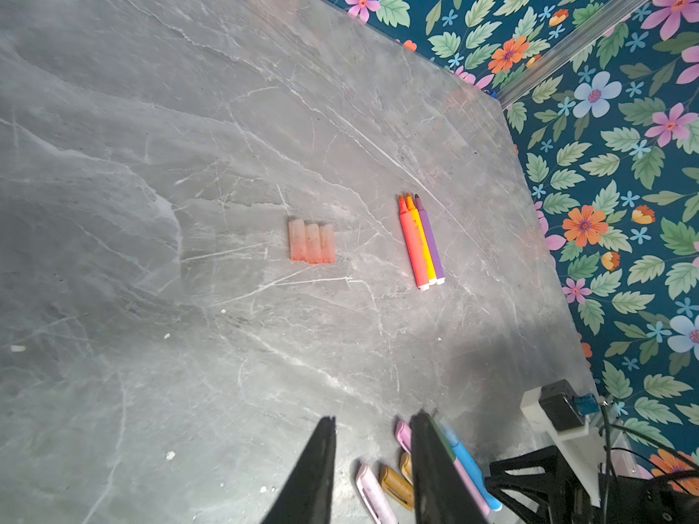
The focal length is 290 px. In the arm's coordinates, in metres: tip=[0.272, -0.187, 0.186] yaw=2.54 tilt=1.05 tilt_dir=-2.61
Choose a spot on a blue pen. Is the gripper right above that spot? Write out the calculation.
Blue pen: pixel (458, 448)
Where the gripper would land: (235, 422)
Gap right in the picture ≈ 0.007 m
Gap up in the picture ≈ -0.001 m
Picture right, in the arm's axes = (cos(yaw), sin(yaw)) = (cos(2.54), sin(2.54)) = (-0.824, 0.566)
Picture up, in the arm's axes = (-sin(yaw), cos(yaw)) = (-0.566, -0.824)
Move = gap right × picture right + gap up × picture up = 0.007 × (-0.824, 0.566) + (-0.001) × (-0.566, -0.824) = (-0.005, 0.005) m
New position = tip + move = (0.272, -0.187) + (-0.005, 0.005) = (0.267, -0.182) m
Length of the move = √((-0.005)² + 0.005²) = 0.007 m
Lined up (within 0.02 m)? 0.007 < 0.02, so yes
